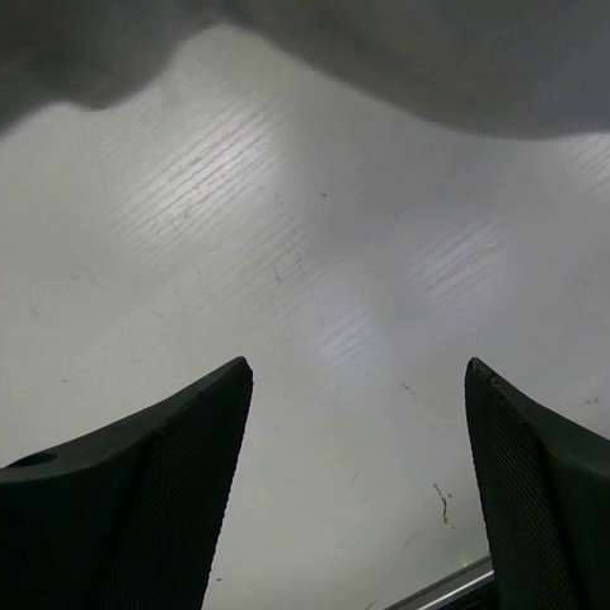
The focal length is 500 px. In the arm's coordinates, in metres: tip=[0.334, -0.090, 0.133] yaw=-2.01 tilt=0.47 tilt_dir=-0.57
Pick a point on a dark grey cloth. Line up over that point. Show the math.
Dark grey cloth: pixel (511, 69)
Where the gripper would land: (350, 248)
Gap right in the picture: about 0.074 m
Gap up in the picture: about 0.085 m
Picture right, in the arm's axes = (cos(yaw), sin(yaw)) = (cos(-2.01), sin(-2.01)) = (-0.425, -0.905)
Picture up, in the arm's axes = (-sin(yaw), cos(yaw)) = (0.905, -0.425)
Move = gap right * picture right + gap up * picture up = 0.074 * (-0.425, -0.905) + 0.085 * (0.905, -0.425) = (0.045, -0.103) m
New position = tip + move = (0.334, -0.090) + (0.045, -0.103) = (0.379, -0.193) m
Distance to move = sqrt(0.045^2 + (-0.103)^2) = 0.112 m
Lined up to begin with (within 0.02 m)? 0.112 >= 0.02, so no
